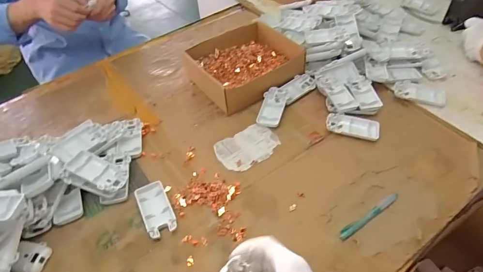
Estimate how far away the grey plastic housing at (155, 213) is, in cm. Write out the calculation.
Edges: (139, 187), (160, 237)
True span parallel to the image plane ~ 8.6 cm
Span in the image = sqrt((160 - 139)**2 + (237 - 187)**2) = 54 px
Focal length ~ 330 px
Distance from the camera = focal length * true span / span in the image = 330 * 8.6 / 54 = 52.6 cm
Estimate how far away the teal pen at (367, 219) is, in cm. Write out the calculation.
Edges: (339, 237), (397, 193)
True span parallel to the image plane ~ 11.2 cm
Span in the image = sqrt((397 - 339)**2 + (237 - 193)**2) = 73 px
Distance from the camera = focal length * true span / span in the image = 330 * 11.2 / 73 = 50.6 cm
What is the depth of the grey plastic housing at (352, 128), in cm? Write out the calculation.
Edges: (325, 121), (379, 132)
True span parallel to the image plane ~ 10.4 cm
Span in the image = sqrt((379 - 325)**2 + (132 - 121)**2) = 55 px
Distance from the camera = focal length * true span / span in the image = 330 * 10.4 / 55 = 62.4 cm
